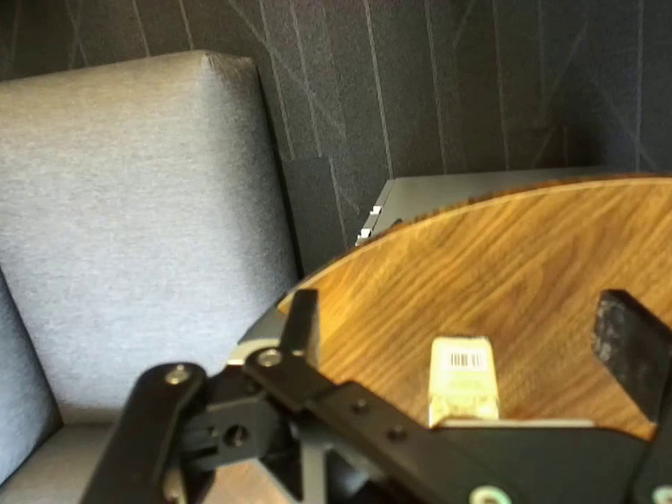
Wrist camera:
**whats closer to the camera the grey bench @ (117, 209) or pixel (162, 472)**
pixel (162, 472)

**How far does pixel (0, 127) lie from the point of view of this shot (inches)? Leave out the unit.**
43.5

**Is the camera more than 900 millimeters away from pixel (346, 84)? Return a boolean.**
true

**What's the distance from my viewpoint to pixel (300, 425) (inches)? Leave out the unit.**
3.8

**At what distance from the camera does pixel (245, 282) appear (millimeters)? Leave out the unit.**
1136

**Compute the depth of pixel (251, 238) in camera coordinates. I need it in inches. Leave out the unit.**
44.6

